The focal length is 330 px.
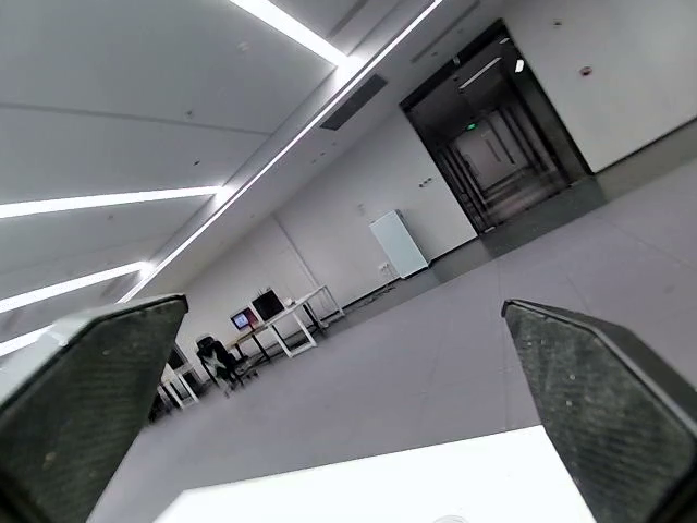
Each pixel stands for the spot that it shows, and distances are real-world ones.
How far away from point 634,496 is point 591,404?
15 mm

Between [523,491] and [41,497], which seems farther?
[523,491]

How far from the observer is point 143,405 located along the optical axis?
0.08 m

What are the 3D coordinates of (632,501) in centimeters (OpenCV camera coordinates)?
(4.7, 3.6, 5.3)

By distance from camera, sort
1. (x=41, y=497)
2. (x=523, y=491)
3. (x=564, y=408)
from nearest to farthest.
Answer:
1. (x=41, y=497)
2. (x=564, y=408)
3. (x=523, y=491)

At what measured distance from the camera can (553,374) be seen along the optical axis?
74 mm

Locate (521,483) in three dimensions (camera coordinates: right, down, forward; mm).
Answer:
(172, 199, 327)

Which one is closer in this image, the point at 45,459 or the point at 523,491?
the point at 45,459

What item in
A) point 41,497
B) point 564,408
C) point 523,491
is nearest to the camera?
point 41,497

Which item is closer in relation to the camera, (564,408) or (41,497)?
(41,497)

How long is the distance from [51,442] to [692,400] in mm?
99

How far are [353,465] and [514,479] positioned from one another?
0.25 m

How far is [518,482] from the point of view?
1.083 feet

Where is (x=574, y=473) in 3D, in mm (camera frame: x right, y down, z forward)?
(47, 40, 68)

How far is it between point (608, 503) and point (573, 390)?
0.02m

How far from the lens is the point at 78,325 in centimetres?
6.2

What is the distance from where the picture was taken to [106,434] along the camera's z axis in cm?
6.4

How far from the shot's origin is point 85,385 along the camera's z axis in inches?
2.34

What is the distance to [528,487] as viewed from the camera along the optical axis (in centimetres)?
31.9

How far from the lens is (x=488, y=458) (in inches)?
14.88

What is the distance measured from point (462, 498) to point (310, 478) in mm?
282

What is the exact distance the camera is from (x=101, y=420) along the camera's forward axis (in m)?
0.06

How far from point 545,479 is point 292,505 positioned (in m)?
0.36
